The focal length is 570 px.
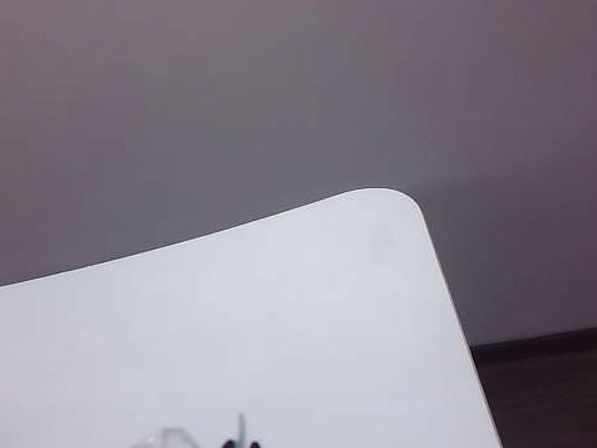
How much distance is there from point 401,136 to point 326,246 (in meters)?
0.398

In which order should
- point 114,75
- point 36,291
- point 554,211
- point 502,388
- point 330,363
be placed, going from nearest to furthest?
point 330,363 → point 36,291 → point 114,75 → point 554,211 → point 502,388

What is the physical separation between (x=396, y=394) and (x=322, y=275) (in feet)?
0.383

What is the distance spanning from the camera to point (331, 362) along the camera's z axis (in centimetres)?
35.7

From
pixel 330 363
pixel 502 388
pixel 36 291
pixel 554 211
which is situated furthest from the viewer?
pixel 502 388

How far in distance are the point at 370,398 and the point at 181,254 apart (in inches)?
8.74

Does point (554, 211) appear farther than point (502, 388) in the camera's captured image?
No

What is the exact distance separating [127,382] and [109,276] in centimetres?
12.4

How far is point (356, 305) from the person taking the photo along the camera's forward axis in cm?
38.9

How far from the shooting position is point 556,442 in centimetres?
112.6

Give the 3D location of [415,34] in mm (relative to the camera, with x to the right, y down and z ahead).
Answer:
(143, -231, 700)

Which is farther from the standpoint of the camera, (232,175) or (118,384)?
(232,175)

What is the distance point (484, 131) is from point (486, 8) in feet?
0.568

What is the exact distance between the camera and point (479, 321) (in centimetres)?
109.7

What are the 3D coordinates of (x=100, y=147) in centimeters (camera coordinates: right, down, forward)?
(-27.3, -10.6, 79.0)

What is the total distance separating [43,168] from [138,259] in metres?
0.400

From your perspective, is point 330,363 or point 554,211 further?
point 554,211

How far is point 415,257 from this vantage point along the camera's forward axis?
1.345 feet

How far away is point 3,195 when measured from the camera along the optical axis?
2.744ft

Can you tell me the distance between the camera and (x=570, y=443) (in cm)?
111.8

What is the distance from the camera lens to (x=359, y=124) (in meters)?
0.781

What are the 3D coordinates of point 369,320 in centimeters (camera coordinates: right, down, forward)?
(4.7, 6.4, 37.5)

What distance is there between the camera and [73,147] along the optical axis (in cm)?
78.8
